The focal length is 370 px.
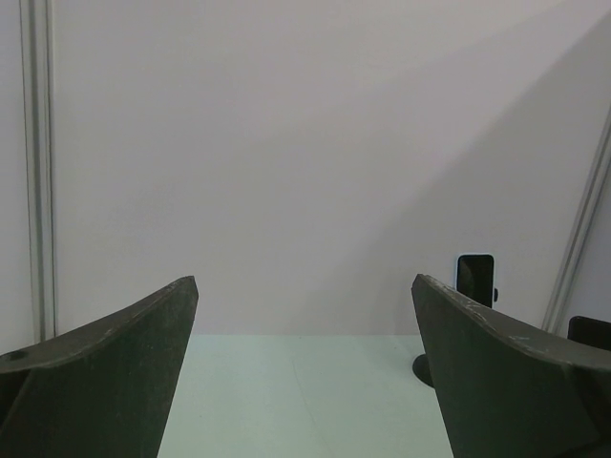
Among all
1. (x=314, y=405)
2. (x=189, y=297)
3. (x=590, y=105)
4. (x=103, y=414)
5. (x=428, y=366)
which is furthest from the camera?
(x=590, y=105)

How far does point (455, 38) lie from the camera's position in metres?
0.73

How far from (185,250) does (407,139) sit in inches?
19.72

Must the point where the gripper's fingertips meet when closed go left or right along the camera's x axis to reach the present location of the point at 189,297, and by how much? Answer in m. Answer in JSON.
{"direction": "left", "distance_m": 0.044}

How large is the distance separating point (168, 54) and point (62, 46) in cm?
16.1

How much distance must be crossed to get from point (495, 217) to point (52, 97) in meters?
0.92

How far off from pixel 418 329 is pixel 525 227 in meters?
0.36

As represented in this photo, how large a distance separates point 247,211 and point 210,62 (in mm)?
275

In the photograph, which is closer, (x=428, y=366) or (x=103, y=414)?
(x=103, y=414)

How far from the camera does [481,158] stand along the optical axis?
823 mm

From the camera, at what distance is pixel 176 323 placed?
127 mm

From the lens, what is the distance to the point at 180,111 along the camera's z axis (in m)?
0.66

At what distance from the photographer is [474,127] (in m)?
0.80

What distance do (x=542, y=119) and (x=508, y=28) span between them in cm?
21.7

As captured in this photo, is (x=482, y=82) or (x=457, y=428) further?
(x=482, y=82)

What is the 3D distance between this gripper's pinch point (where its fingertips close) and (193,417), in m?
0.53

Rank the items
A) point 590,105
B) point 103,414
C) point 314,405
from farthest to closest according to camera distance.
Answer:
point 590,105 > point 314,405 > point 103,414

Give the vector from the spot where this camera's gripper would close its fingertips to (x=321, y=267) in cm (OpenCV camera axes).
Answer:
(2.9, 5.9, 65.9)

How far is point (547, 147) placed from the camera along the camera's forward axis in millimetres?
853

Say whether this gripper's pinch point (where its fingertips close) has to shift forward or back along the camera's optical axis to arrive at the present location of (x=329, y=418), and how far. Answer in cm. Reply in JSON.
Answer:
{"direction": "forward", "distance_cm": 46.0}

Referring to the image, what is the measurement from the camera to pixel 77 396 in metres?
0.07

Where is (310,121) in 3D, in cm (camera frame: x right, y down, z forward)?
(0.4, -21.2, 71.4)

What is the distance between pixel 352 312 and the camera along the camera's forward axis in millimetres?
859

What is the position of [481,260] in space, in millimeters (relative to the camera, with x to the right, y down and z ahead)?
(306, 50, 658)

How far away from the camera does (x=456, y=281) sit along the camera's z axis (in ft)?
2.16

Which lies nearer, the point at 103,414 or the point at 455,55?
the point at 103,414

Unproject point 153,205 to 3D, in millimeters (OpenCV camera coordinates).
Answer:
(-290, -49, 693)
